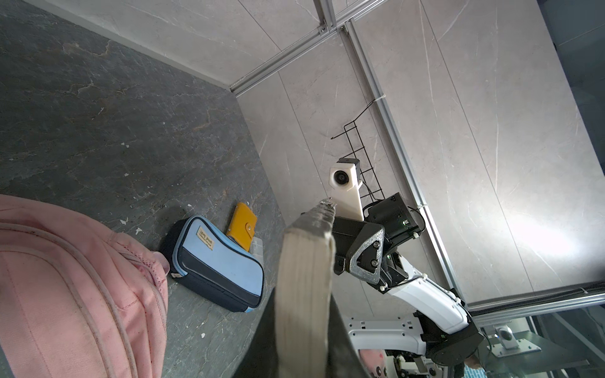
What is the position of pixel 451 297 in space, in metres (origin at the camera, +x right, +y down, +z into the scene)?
(0.304, 0.224, 0.431)

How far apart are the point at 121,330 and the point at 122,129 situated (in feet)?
0.976

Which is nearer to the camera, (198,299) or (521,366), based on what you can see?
(198,299)

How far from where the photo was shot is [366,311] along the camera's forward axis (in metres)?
0.825

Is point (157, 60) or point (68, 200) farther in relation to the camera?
point (157, 60)

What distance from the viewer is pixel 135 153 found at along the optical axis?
1.240 ft

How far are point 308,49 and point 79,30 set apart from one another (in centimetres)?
60.6

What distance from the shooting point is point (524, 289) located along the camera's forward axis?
67.1 cm

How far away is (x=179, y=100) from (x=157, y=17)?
160mm

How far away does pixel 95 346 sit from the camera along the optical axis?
0.206 meters

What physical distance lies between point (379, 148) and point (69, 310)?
765 mm

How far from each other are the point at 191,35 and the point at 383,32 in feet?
1.918

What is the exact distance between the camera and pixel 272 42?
2.290 feet

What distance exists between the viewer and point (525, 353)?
59.8 centimetres

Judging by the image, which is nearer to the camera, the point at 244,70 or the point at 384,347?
the point at 384,347

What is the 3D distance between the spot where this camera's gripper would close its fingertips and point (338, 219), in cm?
20.9

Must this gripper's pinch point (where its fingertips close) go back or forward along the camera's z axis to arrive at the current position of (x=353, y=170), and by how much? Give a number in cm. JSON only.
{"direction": "forward", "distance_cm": 18.4}

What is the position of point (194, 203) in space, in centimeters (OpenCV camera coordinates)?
(-23.3, 4.9, 46.0)

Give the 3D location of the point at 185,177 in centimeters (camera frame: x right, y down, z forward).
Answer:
(-25.3, -0.5, 46.0)

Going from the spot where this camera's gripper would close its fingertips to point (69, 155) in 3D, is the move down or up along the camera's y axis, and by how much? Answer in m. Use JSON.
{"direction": "up", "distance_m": 0.082}

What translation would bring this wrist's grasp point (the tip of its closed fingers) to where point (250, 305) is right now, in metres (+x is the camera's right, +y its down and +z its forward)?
(-0.105, 0.191, 0.341)

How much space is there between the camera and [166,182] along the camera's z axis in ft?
1.360

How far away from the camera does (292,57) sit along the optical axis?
2.565 feet

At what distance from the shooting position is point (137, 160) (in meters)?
0.376

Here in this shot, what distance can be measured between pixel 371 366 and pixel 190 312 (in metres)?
0.803

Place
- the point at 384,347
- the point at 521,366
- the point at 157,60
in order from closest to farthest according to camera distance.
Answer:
the point at 384,347 → the point at 157,60 → the point at 521,366

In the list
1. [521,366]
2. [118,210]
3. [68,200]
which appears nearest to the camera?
[68,200]
